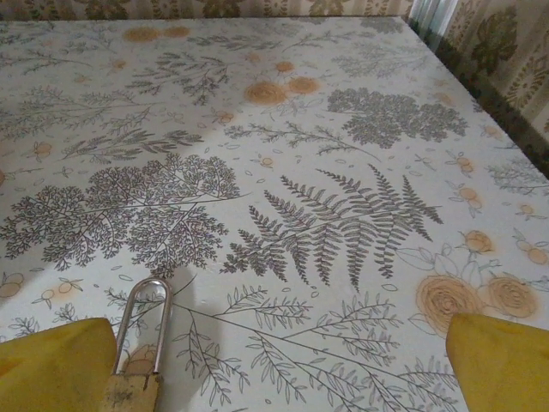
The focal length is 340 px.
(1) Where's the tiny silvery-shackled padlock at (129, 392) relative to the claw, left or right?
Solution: Left
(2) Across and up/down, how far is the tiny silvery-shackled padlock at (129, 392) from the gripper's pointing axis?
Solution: Left by 2.7 inches, down by 2.7 inches
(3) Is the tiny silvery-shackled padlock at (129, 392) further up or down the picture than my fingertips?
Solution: Down
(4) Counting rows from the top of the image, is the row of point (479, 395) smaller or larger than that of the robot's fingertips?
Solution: Larger
